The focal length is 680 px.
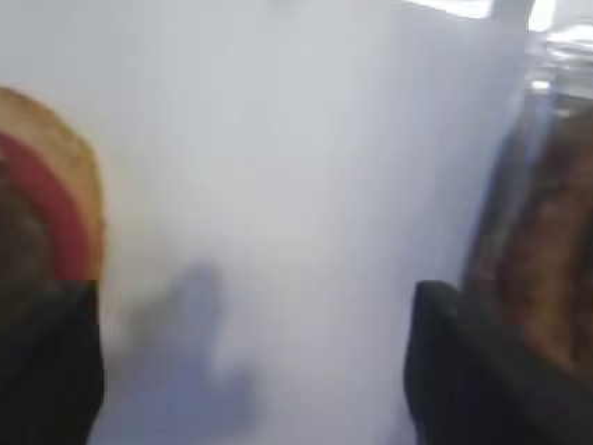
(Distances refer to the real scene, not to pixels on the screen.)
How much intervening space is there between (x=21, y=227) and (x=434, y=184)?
0.438 ft

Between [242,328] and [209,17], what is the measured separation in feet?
0.35

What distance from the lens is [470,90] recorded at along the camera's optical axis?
0.23m

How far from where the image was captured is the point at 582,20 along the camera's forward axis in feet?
0.77

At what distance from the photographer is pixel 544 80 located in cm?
19.6

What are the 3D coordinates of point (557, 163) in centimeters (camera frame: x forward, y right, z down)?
(18.3, 6.8, -1.6)

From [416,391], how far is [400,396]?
0.13 m

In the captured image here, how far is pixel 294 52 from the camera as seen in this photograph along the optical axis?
0.23 meters

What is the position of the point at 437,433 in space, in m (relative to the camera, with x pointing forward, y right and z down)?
(0.109, 0.022, 0.033)

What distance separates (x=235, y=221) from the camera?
0.23m

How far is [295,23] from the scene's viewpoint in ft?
0.74

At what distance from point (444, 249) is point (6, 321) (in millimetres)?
142

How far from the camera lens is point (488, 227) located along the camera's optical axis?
7.97 inches

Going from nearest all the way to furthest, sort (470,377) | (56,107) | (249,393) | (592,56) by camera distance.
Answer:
(470,377), (592,56), (56,107), (249,393)

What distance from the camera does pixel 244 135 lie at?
0.23 metres

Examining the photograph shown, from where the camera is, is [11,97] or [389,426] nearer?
[11,97]

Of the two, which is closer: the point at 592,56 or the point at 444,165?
the point at 592,56

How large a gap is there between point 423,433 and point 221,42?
0.15 meters

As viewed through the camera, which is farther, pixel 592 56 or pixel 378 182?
pixel 378 182

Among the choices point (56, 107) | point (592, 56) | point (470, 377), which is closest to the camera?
point (470, 377)

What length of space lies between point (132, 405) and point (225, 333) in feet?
0.14

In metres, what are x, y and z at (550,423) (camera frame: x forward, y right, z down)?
(0.076, 0.027, 0.021)

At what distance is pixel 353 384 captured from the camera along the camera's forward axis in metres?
0.25
